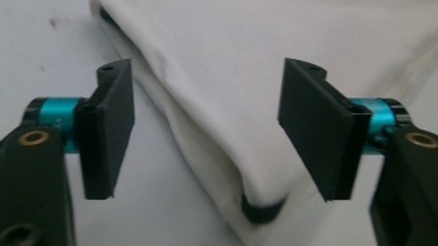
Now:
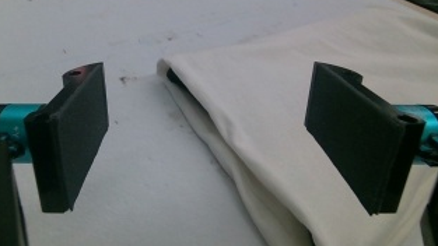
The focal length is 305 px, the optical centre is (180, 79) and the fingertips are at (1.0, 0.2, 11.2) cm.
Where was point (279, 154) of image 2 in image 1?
[217, 90]
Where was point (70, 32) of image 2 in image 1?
out of view
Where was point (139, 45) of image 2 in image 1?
out of view
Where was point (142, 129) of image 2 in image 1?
[71, 74]
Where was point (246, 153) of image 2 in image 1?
[180, 91]
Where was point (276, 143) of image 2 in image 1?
[216, 79]
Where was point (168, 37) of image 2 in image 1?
out of view
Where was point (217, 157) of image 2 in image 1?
[151, 96]
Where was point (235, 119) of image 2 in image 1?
[172, 57]
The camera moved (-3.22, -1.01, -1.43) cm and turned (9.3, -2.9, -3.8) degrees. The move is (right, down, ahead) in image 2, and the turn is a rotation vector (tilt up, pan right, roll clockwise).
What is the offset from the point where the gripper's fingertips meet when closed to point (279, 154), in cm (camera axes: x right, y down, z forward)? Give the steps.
Same point in image 1: (217, 90)
Lens distortion: small
With the camera's turn undone = (217, 90) rotated by (-9.3, 2.9, 3.8) degrees = (231, 144)
Disparity in x = 231 - 279 = -48 px
Pixels from centre = 231 - 180 = 51 px
Depth = (focal length * move right - pixels from centre * move ahead) / disparity = (305 * (-3.22) - 51 * (-1.43)) / (-48) = (-982.1 - (-72.93)) / (-48) = -909.17 / (-48) = 18.9 cm
Right of the camera = (x - centre x) * depth / focal length = (279 - 180) * 18.9 / 305 = 6.1 cm
Down from the camera = (y - centre y) * depth / focal length = (154 - 79) * 18.9 / 305 = 4.6 cm
From the fingertips = (right, down, depth) - fingertips = (6.1, 4.6, 18.9) - (1.0, 0.2, 11.2) = (5.1, 4.4, 7.7) cm
Between the fingers? no
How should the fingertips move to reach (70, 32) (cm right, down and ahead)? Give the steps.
Same point in image 1: out of view, so can't triangulate
Estimated depth: about 27.1 cm
Right of the camera = (x - centre x) * depth / focal length = (70 - 180) * 27.1 / 305 = -9.8 cm
Down from the camera = (y - centre y) * depth / focal length = (32 - 79) * 27.1 / 305 = -4.2 cm
From the fingertips = (right, down, depth) - fingertips = (-9.8, -4.2, 27.1) - (1.0, 0.2, 11.2) = (-10.8, -4.4, 15.9) cm
Between the fingers? no
